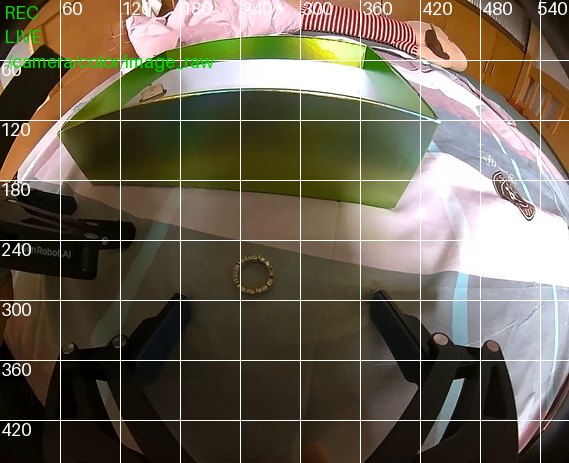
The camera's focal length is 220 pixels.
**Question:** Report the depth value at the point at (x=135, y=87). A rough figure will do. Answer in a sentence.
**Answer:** The depth is 17 centimeters.

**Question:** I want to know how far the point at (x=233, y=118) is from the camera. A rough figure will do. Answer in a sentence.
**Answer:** It's 9 centimeters away.

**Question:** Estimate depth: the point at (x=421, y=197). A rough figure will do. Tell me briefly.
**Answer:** 14 centimeters.

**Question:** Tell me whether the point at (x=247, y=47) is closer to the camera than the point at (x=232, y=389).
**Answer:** No.

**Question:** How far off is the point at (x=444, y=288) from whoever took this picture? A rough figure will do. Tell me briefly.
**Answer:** Close to 10 centimeters.

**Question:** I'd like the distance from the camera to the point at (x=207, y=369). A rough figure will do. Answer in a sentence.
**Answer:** I'd estimate 9 centimeters.

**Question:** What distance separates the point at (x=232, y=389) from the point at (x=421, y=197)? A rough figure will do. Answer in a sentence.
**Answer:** They're about 17 centimeters apart.

